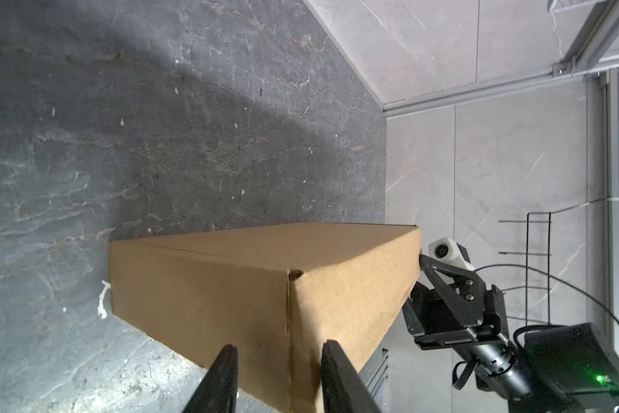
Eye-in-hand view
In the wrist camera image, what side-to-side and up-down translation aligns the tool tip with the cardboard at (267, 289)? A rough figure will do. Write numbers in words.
four millimetres left, twenty-four millimetres up
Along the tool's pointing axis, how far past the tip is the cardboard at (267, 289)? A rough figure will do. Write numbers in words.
nine millimetres
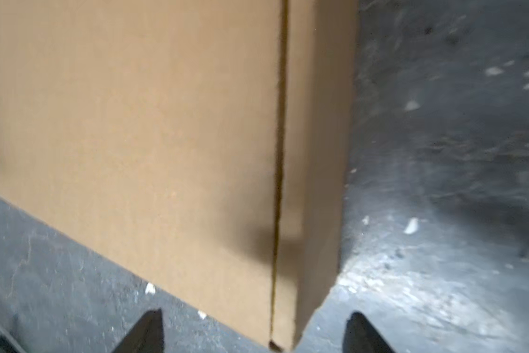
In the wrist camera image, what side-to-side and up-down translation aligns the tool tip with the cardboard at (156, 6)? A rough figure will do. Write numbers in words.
thirty-five millimetres left, seventy-eight millimetres up
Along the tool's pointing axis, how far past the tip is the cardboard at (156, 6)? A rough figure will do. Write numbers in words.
sixty-seven millimetres
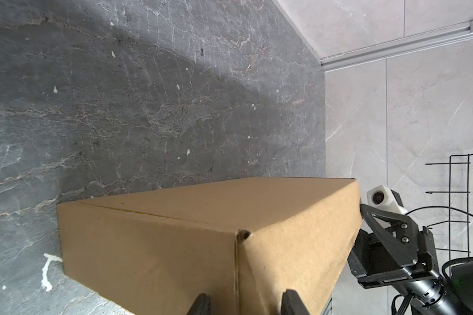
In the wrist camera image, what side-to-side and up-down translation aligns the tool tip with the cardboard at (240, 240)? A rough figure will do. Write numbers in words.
one millimetre left, thirty-one millimetres up
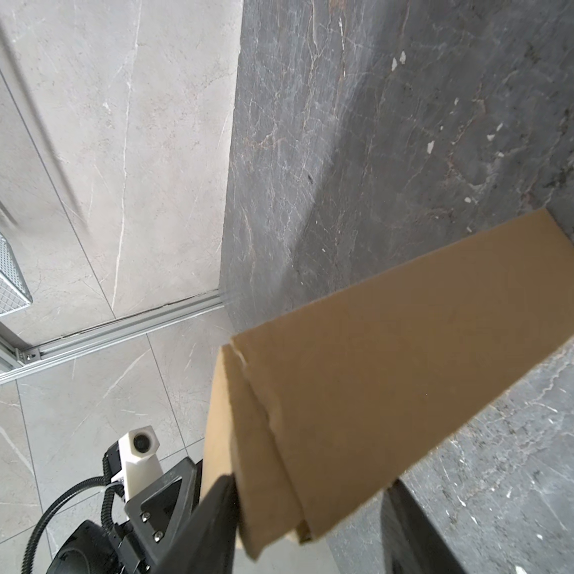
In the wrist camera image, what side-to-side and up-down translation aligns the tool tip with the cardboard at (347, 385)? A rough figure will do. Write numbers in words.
eleven millimetres right, twenty-six millimetres up
